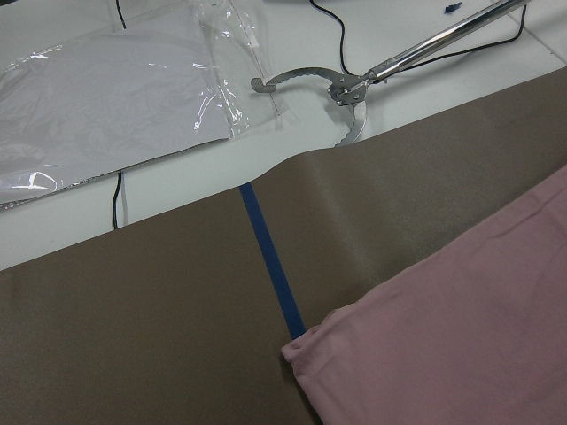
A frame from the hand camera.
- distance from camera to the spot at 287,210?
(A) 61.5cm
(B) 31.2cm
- (B) 31.2cm
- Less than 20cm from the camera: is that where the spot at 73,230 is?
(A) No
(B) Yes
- (A) No
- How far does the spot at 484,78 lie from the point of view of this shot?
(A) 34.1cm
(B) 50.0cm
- (B) 50.0cm
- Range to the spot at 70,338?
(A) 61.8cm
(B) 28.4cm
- (B) 28.4cm
